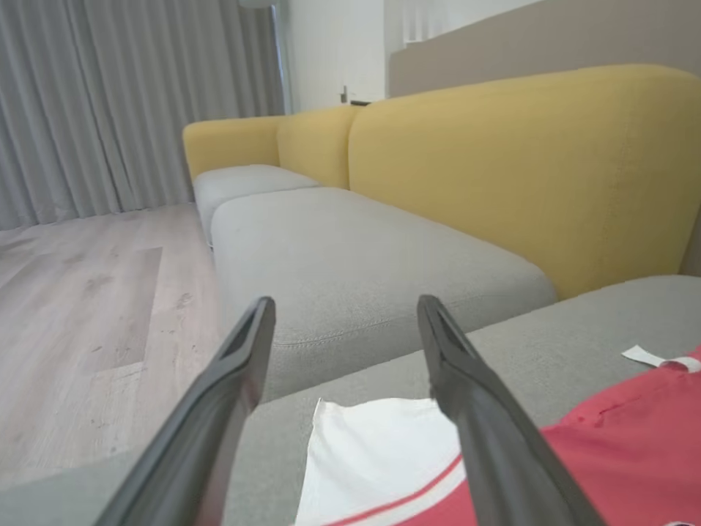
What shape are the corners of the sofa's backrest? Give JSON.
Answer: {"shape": "rounded"}
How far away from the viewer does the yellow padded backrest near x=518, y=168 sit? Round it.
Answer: That's 0.75 metres.
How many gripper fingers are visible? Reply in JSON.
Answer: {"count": 2}
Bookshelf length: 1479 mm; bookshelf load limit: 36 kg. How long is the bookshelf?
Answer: The bookshelf is 1479 mm long.
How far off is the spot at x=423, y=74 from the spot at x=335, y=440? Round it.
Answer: I get 1.52 metres.
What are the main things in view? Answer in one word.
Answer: Furnishings
